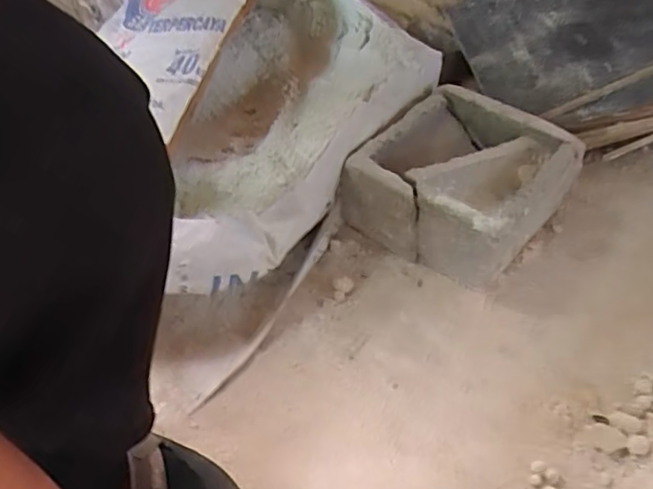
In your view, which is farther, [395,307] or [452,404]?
[395,307]

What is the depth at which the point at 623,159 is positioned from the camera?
762 millimetres

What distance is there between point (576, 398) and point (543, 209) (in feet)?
0.65

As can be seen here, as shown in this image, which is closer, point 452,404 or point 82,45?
point 82,45

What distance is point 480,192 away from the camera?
2.115 ft

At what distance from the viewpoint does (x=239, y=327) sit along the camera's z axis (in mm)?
635

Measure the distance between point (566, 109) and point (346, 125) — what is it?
0.28 m

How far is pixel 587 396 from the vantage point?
0.57 m

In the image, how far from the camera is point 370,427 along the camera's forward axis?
56.4 cm

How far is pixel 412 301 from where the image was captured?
2.094ft

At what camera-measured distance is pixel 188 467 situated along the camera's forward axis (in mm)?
529

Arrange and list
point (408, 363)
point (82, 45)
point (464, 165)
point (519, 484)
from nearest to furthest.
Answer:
point (82, 45)
point (519, 484)
point (408, 363)
point (464, 165)

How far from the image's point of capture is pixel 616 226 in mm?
680

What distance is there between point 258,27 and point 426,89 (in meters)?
0.26

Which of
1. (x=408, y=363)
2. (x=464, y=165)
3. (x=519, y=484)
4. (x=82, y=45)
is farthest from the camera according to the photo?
(x=464, y=165)

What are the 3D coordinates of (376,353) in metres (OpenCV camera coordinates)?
(0.051, 0.111, 0.607)

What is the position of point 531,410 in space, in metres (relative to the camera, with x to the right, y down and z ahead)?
(0.194, 0.157, 0.563)

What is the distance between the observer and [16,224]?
23.7 cm

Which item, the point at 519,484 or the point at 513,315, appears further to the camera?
the point at 513,315

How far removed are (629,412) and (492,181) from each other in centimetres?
26.6

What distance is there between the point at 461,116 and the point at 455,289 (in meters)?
0.22

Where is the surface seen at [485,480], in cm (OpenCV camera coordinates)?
(14.1, 20.9, 52.8)

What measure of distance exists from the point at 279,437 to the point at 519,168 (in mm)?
386
